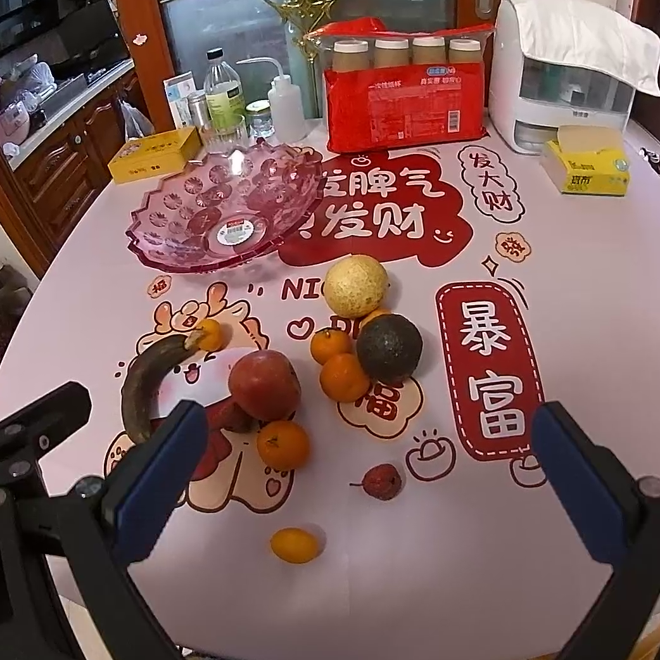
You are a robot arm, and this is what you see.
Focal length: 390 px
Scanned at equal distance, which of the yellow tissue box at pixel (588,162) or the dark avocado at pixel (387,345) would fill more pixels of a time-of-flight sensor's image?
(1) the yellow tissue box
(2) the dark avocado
1
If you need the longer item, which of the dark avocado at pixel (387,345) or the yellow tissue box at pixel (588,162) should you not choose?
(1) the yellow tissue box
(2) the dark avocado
2
